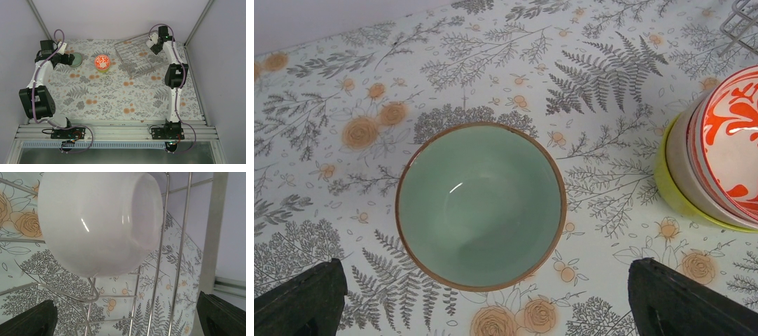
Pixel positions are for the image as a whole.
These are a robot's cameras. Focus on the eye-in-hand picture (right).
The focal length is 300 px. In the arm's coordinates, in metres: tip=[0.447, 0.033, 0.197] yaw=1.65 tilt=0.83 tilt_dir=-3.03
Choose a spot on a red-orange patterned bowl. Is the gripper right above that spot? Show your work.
Red-orange patterned bowl: pixel (740, 140)
Where the gripper would land: (491, 285)
Offset right in the image ≈ 0.207 m
Offset up in the image ≈ 0.110 m
Image right, in the arm's axes = (cos(yaw), sin(yaw)) = (cos(1.65), sin(1.65)) = (-0.079, 0.997)
Image up, in the arm's axes = (-sin(yaw), cos(yaw)) = (-0.997, -0.079)
Move = offset right × image right + offset up × image up = 0.207 × (-0.079, 0.997) + 0.110 × (-0.997, -0.079) = (-0.126, 0.198) m
New position = tip + move = (0.447, 0.033) + (-0.126, 0.198) = (0.321, 0.231) m
Distance to move = √((-0.126)² + 0.198²) = 0.235 m
Lined up (within 0.02 m)? 0.235 ≥ 0.02, so no
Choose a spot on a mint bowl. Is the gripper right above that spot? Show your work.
Mint bowl: pixel (481, 205)
Where the gripper would land: (491, 285)
Offset right in the image ≈ -0.009 m
Offset up in the image ≈ 0.063 m
Image right, in the arm's axes = (cos(yaw), sin(yaw)) = (cos(1.65), sin(1.65)) = (-0.079, 0.997)
Image up, in the arm's axes = (-sin(yaw), cos(yaw)) = (-0.997, -0.079)
Move = offset right × image right + offset up × image up = -0.009 × (-0.079, 0.997) + 0.063 × (-0.997, -0.079) = (-0.062, -0.014) m
New position = tip + move = (0.447, 0.033) + (-0.062, -0.014) = (0.385, 0.019) m
Distance to move = √((-0.062)² + (-0.014)²) = 0.064 m
Lined up (within 0.02 m)? 0.064 ≥ 0.02, so no
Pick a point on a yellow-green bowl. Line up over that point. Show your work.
Yellow-green bowl: pixel (681, 203)
Where the gripper would land: (491, 285)
Offset right in the image ≈ 0.152 m
Offset up in the image ≈ 0.060 m
Image right, in the arm's axes = (cos(yaw), sin(yaw)) = (cos(1.65), sin(1.65)) = (-0.079, 0.997)
Image up, in the arm's axes = (-sin(yaw), cos(yaw)) = (-0.997, -0.079)
Move = offset right × image right + offset up × image up = 0.152 × (-0.079, 0.997) + 0.060 × (-0.997, -0.079) = (-0.072, 0.147) m
New position = tip + move = (0.447, 0.033) + (-0.072, 0.147) = (0.375, 0.180) m
Distance to move = √((-0.072)² + 0.147²) = 0.164 m
Already lined up (within 0.02 m)? 0.164 ≥ 0.02, so no
